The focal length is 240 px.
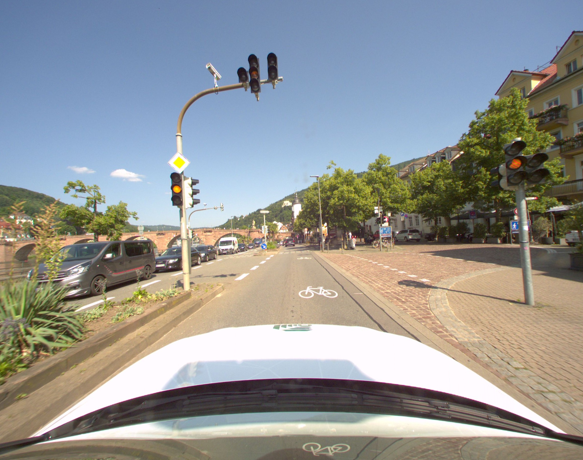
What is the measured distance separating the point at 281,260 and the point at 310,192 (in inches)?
632

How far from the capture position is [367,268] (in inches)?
392

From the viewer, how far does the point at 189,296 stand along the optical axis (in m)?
5.30

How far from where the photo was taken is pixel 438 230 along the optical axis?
28410mm

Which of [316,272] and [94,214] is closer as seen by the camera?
[316,272]

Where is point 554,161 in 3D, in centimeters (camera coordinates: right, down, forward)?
(2099, -537, 1922)

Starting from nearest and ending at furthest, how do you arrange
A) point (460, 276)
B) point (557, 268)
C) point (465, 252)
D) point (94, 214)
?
point (460, 276) → point (557, 268) → point (465, 252) → point (94, 214)

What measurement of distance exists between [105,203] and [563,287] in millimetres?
23290

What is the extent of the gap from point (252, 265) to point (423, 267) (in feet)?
29.1

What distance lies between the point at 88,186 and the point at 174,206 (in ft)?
45.7

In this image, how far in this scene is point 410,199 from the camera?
29209 mm

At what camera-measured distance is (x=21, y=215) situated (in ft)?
9.73

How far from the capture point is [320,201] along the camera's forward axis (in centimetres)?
2252

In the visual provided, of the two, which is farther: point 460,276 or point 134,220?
point 134,220

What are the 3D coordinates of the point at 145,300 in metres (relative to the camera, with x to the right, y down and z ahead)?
(-3.18, 1.52, 5.10)

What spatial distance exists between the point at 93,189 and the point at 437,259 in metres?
20.8

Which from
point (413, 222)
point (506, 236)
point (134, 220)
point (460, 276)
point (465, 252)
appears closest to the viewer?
point (460, 276)

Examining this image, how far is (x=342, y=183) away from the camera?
24199mm

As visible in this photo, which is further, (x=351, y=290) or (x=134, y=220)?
(x=134, y=220)

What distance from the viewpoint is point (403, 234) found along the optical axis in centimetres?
3196

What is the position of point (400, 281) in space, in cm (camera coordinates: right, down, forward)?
(331, 155, 723)

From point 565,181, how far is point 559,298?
88.4 feet

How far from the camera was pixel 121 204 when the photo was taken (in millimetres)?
17114
